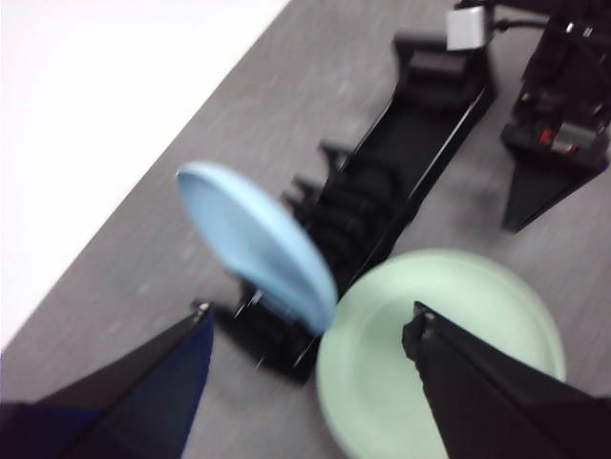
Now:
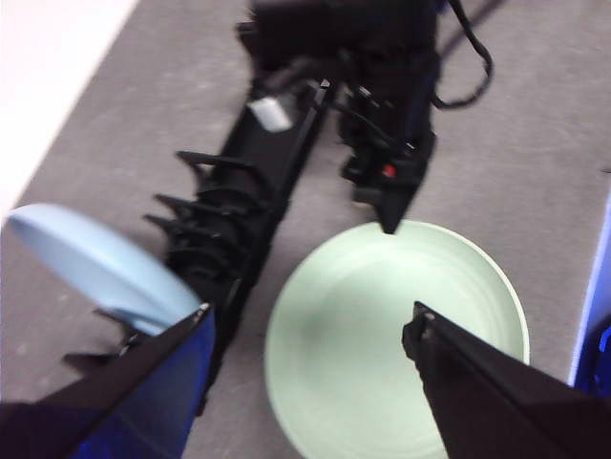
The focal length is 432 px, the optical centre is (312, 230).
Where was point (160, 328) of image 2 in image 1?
[277, 298]
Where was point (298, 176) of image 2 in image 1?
[427, 185]
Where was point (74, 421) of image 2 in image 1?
on the gripper
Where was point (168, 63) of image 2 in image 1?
[312, 61]
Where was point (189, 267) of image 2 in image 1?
hidden
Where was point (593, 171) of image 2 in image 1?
out of view
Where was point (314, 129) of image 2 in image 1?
[452, 144]
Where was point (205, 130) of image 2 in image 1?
[341, 128]
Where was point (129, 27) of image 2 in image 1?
[279, 23]
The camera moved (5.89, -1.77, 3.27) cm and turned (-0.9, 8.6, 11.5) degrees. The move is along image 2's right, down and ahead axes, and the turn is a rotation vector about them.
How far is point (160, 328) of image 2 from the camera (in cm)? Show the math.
In image 1: (277, 298)
Lens distortion: small
Without the rotation = (277, 298) rotated by (0.9, -8.6, -11.5) degrees = (225, 305)
Shift in x = 225 - 160 = 65 px
Pixels from centre = 225 - 312 = -87 px
Depth = (focal length * move right - pixels from centre * move ahead) / shift = (432 * 5.89 - (-87) * 3.27) / 65 = (2544.48 - (-284.49)) / 65 = 2828.97 / 65 = 43.5 cm
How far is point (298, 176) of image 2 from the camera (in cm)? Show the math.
In image 1: (427, 185)
Lens distortion: small
Without the rotation = (427, 185) rotated by (0.9, -8.6, -11.5) degrees = (349, 164)
Shift in x = 349 - 298 = 51 px
Pixels from centre = 349 - 312 = 37 px
Depth = (focal length * move right - pixels from centre * move ahead) / shift = (432 * 5.89 - 37 * 3.27) / 51 = (2544.48 - 120.99) / 51 = 2423.49 / 51 = 47.5 cm
